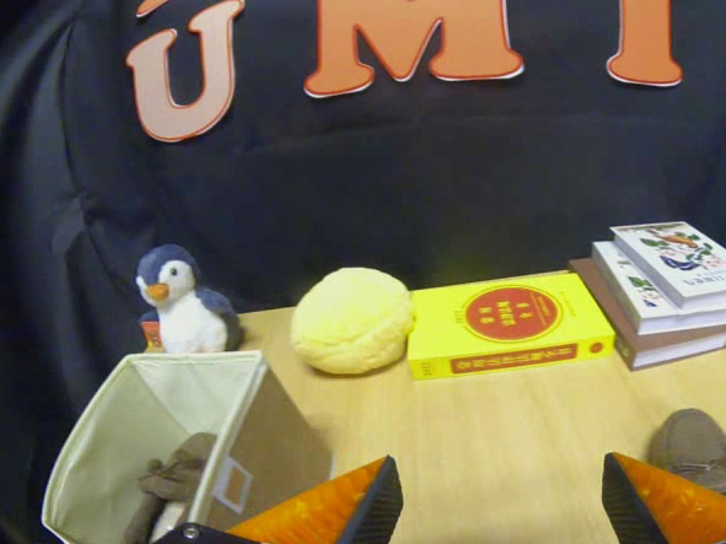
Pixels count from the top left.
[INFO] the spot at pixel column 333, row 507-to-spot at pixel column 498, row 355 depth gap: 35 centimeters
[INFO] estimated depth of the spot at pixel column 198, row 513: 19 centimeters
[INFO] lens-to-spot at pixel column 672, row 452 distance: 22 centimeters
[INFO] the spot at pixel column 663, row 92 range from camera: 51 centimeters
